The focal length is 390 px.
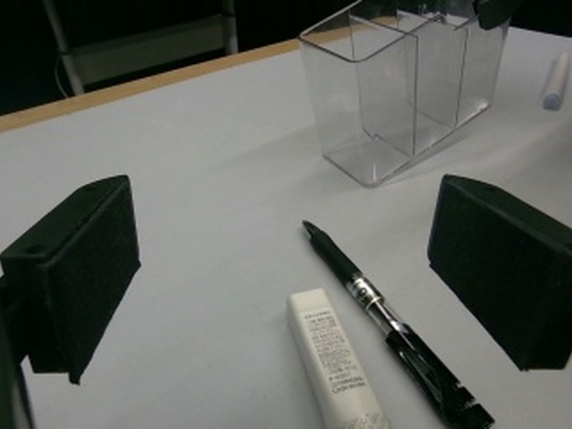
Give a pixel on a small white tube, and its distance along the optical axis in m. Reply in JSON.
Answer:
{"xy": [335, 358], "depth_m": 0.163}

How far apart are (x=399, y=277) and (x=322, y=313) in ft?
0.210

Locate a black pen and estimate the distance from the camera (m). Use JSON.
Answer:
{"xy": [392, 326], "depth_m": 0.190}

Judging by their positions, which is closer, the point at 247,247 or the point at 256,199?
the point at 247,247

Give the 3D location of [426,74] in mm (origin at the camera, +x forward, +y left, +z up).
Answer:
(254, -89, 90)

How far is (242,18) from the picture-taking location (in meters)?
2.439

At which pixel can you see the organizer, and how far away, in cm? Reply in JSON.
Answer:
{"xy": [404, 92], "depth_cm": 25.2}

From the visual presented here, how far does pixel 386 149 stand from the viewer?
27.5 centimetres

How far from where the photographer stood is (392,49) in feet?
0.743

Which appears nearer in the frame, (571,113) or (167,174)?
(167,174)

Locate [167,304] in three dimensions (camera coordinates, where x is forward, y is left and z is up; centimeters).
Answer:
(20.8, 6.5, -5.0)

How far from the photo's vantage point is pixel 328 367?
0.160 meters

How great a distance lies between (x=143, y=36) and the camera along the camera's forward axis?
66.33 inches

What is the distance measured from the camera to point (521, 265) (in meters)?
0.080

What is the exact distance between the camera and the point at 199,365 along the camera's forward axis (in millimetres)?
182

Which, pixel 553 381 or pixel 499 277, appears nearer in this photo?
pixel 499 277

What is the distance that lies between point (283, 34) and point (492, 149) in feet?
8.671

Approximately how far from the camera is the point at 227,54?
1.921 meters

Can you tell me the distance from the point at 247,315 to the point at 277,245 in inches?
2.15

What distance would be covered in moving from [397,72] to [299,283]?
0.138 meters
